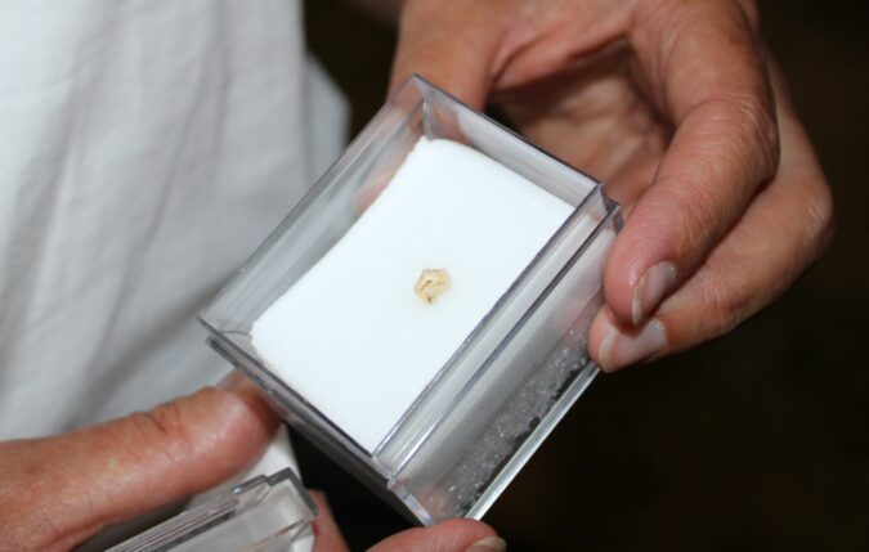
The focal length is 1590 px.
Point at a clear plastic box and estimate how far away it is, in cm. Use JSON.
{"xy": [489, 358], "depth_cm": 27.0}
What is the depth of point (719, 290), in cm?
32.6
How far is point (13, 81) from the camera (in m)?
0.29
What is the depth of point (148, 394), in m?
0.35
